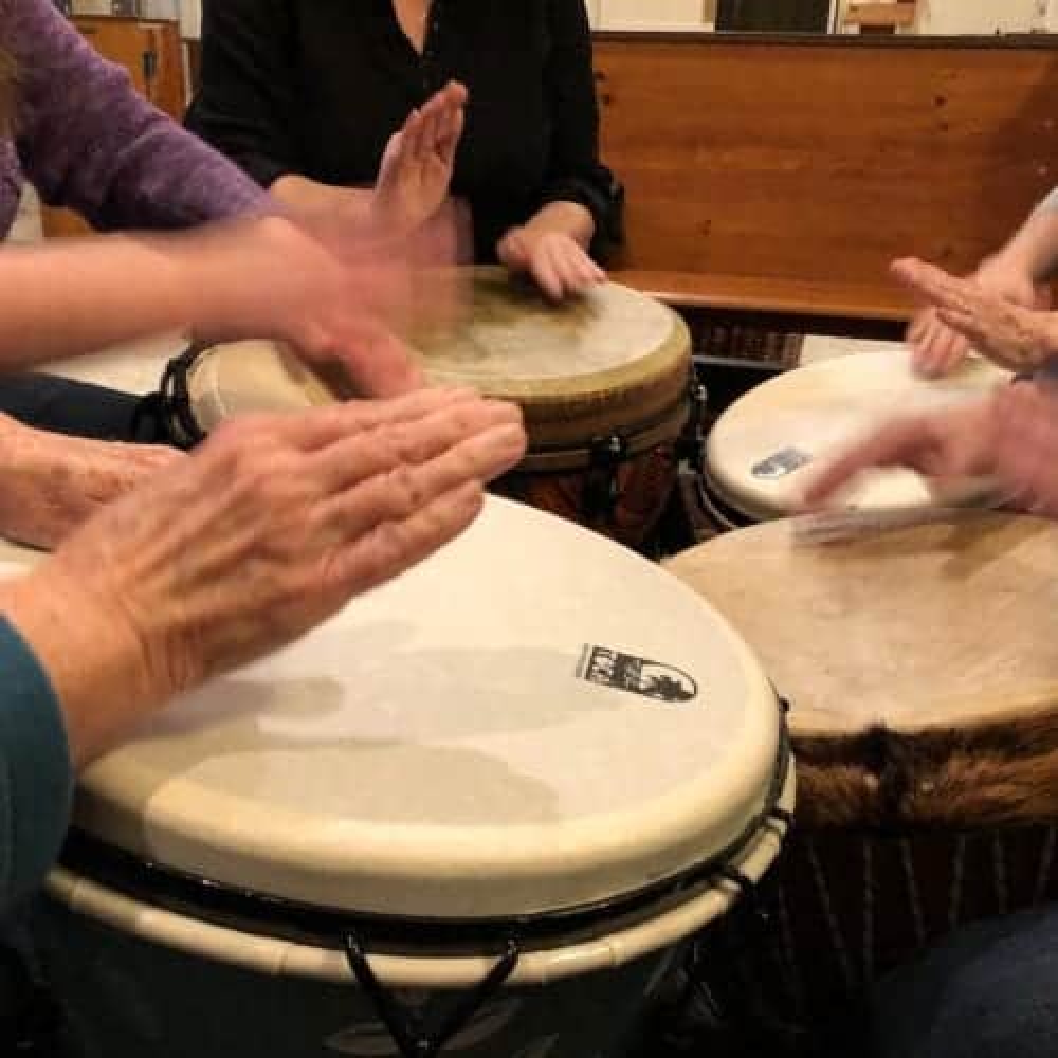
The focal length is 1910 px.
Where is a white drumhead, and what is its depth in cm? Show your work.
Position in the image: (826, 428)
Edges: (707, 470), (999, 369)
Apparent size = sqrt((999 - 707)**2 + (470 - 369)**2) = 309 px
Physical size ~ 23.6 cm
Distance = focal length * physical size / apparent size = 1910 * 23.6 / 309 = 145.9 cm
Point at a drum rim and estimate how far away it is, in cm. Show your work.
Position in the image: (453, 961)
Edges: (53, 898), (752, 898)
Apparent size = 752 - 53 = 699 px
Physical size ~ 33.9 cm
Distance = focal length * physical size / apparent size = 1910 * 33.9 / 699 = 92.6 cm
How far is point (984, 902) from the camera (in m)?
1.162
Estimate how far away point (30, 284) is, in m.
1.075
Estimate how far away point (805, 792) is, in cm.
106.3
